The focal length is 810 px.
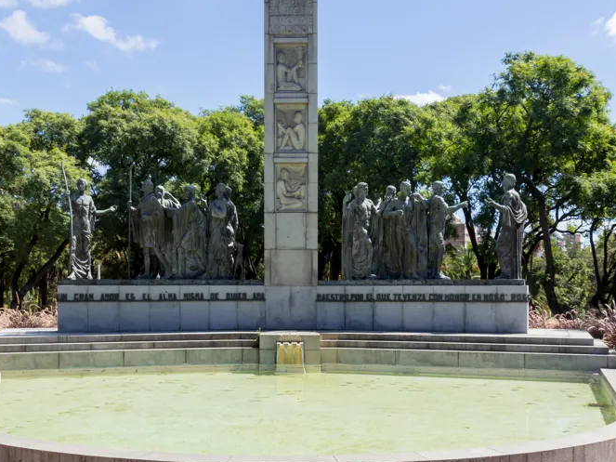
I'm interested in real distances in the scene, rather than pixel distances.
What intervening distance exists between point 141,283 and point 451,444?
10618 millimetres

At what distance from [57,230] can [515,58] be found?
56.8 ft

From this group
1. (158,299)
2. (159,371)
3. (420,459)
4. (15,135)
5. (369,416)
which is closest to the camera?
(420,459)

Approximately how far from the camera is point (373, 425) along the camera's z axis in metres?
9.26

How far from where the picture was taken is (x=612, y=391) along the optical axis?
1118 centimetres

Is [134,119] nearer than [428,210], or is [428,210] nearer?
[428,210]

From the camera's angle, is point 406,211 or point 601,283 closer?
point 406,211

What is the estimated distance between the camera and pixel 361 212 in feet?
58.9

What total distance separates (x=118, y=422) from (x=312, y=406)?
2.53m

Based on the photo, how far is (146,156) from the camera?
30.4 metres

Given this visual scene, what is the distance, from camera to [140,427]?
29.5ft

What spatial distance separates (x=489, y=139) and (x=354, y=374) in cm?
1631

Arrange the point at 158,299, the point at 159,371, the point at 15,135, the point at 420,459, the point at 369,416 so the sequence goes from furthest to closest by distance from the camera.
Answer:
1. the point at 15,135
2. the point at 158,299
3. the point at 159,371
4. the point at 369,416
5. the point at 420,459

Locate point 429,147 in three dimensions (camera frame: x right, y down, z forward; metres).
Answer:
(4.60, -3.17, 30.75)

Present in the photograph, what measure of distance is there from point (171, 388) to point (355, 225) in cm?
694

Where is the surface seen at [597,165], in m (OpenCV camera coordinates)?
(10.25, -2.35, 29.04)

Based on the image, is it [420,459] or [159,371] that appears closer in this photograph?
[420,459]

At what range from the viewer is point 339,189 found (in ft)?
106

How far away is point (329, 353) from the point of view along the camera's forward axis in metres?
15.3

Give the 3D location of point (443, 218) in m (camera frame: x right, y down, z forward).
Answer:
(2.94, -0.27, 17.74)

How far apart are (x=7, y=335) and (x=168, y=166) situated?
51.8 ft

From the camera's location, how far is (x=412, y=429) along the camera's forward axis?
9006 mm

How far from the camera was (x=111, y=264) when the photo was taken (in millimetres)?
37487
